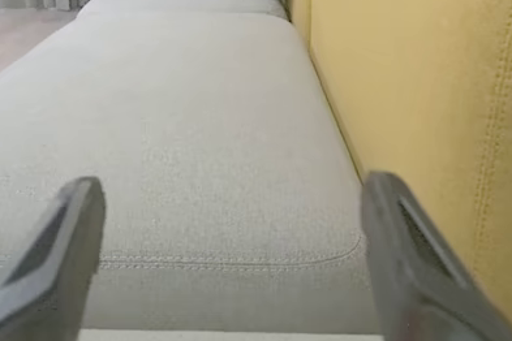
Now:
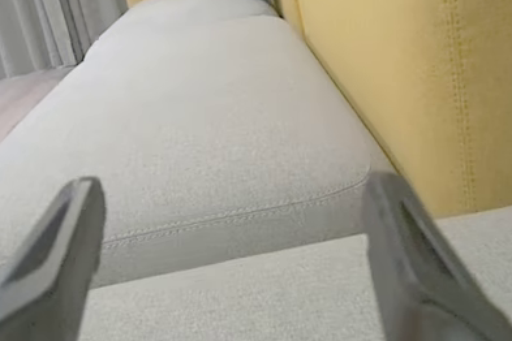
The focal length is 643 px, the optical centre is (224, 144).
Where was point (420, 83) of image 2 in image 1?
[438, 169]
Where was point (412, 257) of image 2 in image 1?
on the gripper
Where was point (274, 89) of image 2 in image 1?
[271, 112]
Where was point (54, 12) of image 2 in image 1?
out of view
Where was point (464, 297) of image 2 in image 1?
on the gripper
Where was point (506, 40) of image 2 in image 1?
out of view
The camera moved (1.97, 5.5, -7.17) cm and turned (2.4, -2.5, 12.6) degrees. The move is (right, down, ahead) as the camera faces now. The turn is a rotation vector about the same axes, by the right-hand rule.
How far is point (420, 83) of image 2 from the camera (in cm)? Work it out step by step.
Match in image 1: (438, 169)
Lens distortion: small
With the camera's turn undone = (438, 169) rotated by (-2.4, 2.5, -12.6) degrees = (473, 145)
Shift in y = 145 − 83 = 62 px
Pixels from centre = 145 − 144 = 1 px
Depth = (focal length × move down − pixels from centre × move ahead) ÷ shift = (643 × 5.5 − 1 × (-7.17)) ÷ 62 = (3536.5 − (-7.17)) ÷ 62 = 3543.67 ÷ 62 = 57.2 cm
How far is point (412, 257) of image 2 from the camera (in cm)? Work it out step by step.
Match in image 1: it moves with the camera, so can't triangulate
Estimated depth ≈ 8.6 cm
